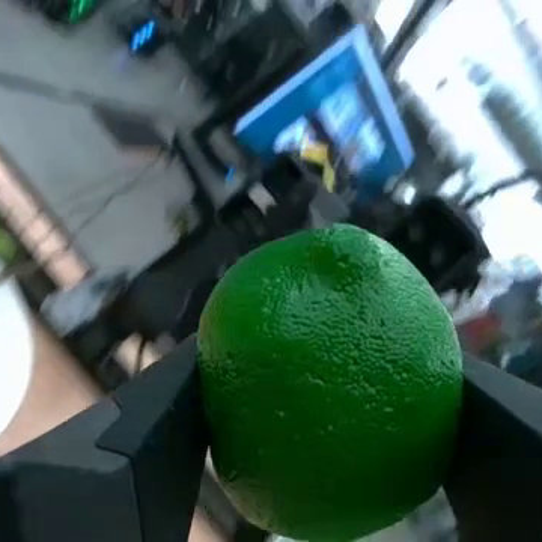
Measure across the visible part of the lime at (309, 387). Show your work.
Actual size ≈ 4.6 cm
Endpoints: (203, 405), (463, 363)
Apparent size = √((463 − 203)² + (405 − 363)²) = 263 px
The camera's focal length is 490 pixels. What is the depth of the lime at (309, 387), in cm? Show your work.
Distance from the camera = focal length × actual size / apparent size = 490 × 4.6 / 263 = 8.6 cm
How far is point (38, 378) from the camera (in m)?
0.584
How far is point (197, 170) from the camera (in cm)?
133.9
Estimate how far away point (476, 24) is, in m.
3.792
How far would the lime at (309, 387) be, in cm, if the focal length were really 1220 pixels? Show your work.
Distance from the camera = focal length × actual size / apparent size = 1220 × 4.6 / 263 = 21.3 cm
